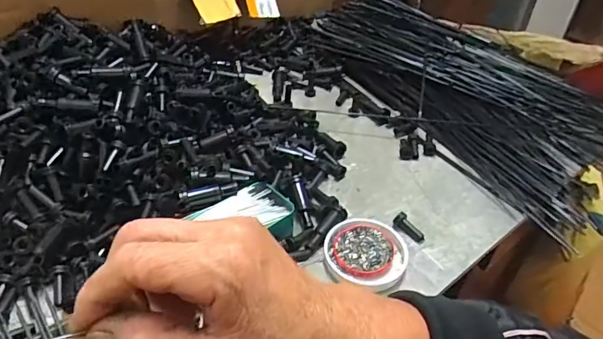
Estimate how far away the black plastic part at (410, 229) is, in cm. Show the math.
Edges: (396, 215), (422, 242)
Actual size ≈ 4.3 cm
Size in the image = √((422 − 396)² + (242 − 215)²) = 37 px
Focal length ≈ 470 px
Depth = focal length × actual size ÷ size in the image = 470 × 4.3 ÷ 37 = 54.6 cm
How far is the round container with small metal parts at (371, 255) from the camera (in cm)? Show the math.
Edges: (323, 255), (409, 255)
Actual size ≈ 9.3 cm
Size in the image = 409 − 323 = 86 px
Depth = focal length × actual size ÷ size in the image = 470 × 9.3 ÷ 86 = 50.8 cm
